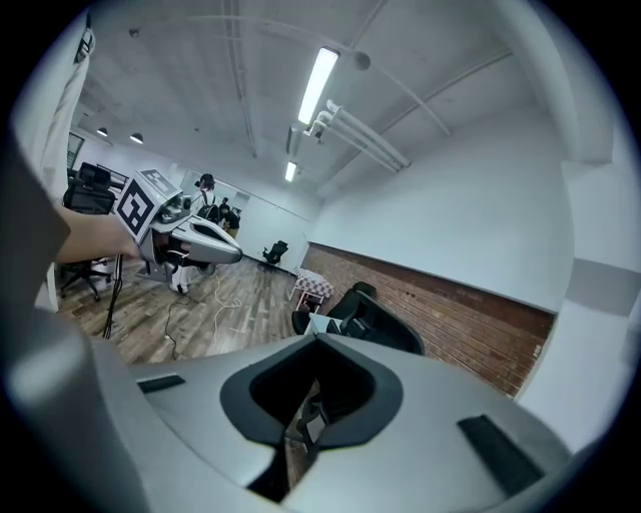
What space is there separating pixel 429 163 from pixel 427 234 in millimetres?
872

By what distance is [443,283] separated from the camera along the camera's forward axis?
0.96 metres

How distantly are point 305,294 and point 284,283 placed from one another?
183.5 centimetres

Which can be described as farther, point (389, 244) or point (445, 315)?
point (389, 244)

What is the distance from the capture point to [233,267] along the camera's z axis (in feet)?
10.95

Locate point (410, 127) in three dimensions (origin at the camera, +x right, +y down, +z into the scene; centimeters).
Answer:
(104.8, -148.4, 127.5)

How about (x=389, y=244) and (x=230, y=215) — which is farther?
(x=230, y=215)

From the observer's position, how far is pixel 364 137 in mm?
1444

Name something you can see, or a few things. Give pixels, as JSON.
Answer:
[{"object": "chair", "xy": [380, 316]}]

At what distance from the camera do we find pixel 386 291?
1.48 m

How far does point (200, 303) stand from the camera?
1541 millimetres

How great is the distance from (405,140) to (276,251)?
3.85 m

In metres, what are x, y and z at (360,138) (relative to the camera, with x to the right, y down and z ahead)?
(0.470, -1.365, 1.471)

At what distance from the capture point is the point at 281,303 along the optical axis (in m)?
2.70

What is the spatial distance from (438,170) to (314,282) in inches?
82.52

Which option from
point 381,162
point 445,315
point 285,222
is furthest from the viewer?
point 285,222

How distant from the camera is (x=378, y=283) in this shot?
5.348 ft

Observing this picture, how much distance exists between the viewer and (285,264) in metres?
4.83
